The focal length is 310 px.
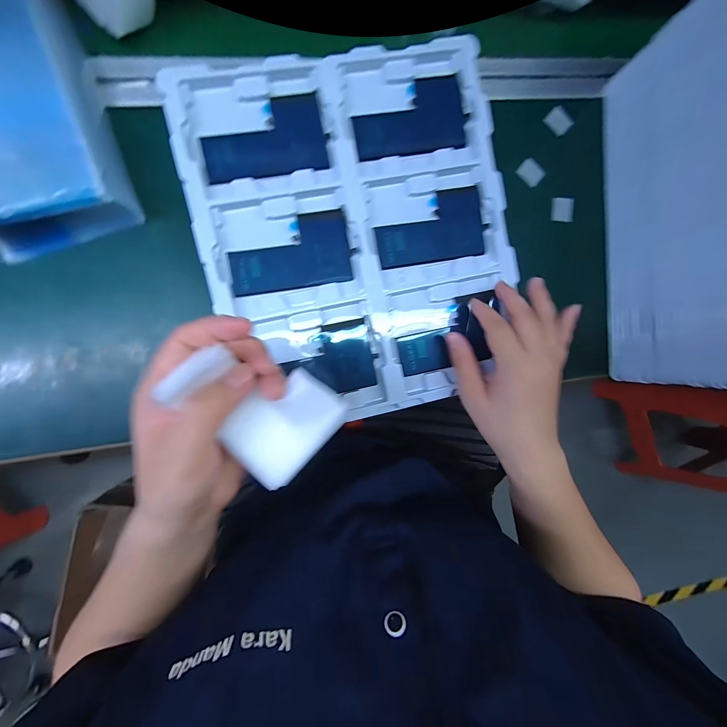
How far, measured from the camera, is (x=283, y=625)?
0.180 m

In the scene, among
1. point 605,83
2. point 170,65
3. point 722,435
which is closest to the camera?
point 170,65

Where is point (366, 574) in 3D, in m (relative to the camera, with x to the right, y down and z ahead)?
(0.002, 0.137, 0.200)

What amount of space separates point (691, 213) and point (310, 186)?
33.9 cm

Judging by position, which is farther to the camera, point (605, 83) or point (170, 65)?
point (605, 83)

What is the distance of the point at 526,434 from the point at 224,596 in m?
0.253

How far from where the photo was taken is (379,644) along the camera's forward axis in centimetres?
16.8

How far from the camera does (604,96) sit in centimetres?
33.2

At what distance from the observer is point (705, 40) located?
0.857 feet

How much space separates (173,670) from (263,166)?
14.26 inches

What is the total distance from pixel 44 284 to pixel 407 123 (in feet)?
1.172

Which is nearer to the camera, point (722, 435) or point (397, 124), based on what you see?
point (397, 124)

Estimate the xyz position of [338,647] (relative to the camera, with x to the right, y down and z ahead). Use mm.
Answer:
(-14, 158, 170)

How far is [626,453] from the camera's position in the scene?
45.36 inches

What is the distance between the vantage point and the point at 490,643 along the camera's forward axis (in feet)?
0.560

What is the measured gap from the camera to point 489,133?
0.289 metres

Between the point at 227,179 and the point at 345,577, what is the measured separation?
325 millimetres

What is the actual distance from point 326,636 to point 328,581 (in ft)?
0.094

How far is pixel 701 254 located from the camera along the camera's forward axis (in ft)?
0.858

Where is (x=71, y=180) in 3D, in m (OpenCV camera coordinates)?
(-0.224, -0.140, 0.235)

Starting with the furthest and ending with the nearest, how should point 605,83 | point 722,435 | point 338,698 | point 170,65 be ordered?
point 722,435
point 605,83
point 170,65
point 338,698

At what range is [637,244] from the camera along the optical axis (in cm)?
31.0

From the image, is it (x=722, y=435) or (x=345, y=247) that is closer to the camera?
(x=345, y=247)
